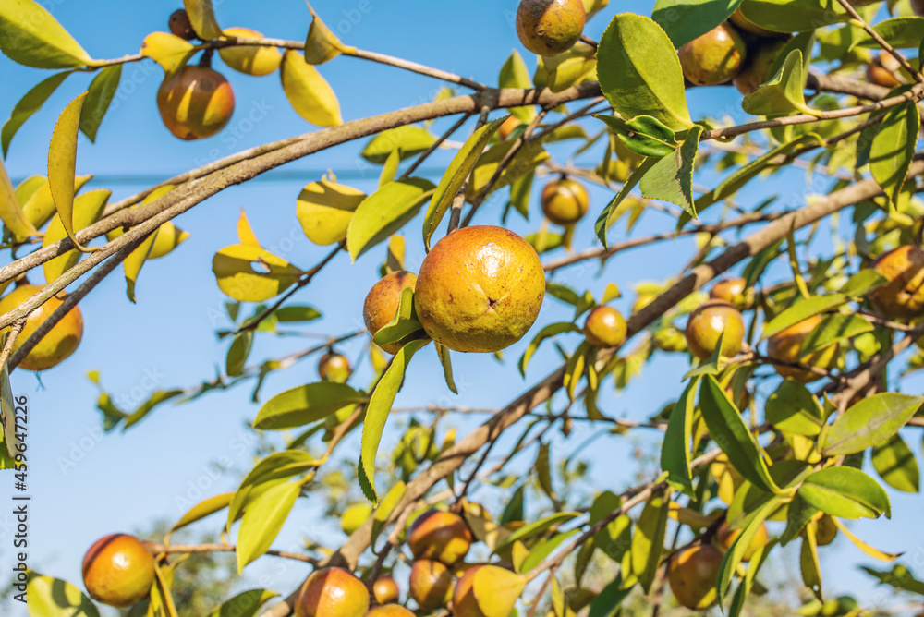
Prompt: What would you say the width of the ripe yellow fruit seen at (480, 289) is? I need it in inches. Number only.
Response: 1.6

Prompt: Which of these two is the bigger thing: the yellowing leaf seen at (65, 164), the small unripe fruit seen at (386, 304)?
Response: yellowing leaf

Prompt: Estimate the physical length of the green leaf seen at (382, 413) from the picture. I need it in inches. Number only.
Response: 2.1

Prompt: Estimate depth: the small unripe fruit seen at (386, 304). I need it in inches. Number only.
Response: 14.0

